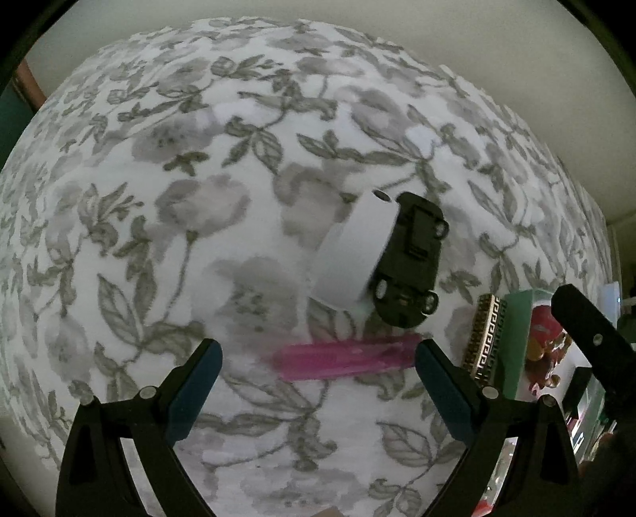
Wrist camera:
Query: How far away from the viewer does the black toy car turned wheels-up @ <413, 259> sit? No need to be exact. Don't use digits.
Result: one hundred twenty-one millimetres
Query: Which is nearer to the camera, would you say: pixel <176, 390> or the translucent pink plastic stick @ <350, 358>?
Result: pixel <176, 390>
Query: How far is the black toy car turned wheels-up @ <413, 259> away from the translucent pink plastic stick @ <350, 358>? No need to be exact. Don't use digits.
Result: sixty-two millimetres
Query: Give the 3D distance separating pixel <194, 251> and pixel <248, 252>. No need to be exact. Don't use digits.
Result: thirty-four millimetres
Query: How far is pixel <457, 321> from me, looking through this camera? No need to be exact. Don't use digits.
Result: one hundred forty-three millimetres
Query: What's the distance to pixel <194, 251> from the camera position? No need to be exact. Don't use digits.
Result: one hundred thirty-three millimetres
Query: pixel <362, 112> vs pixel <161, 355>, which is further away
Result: pixel <362, 112>
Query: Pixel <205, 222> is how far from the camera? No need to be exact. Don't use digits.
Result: one hundred thirty-seven millimetres
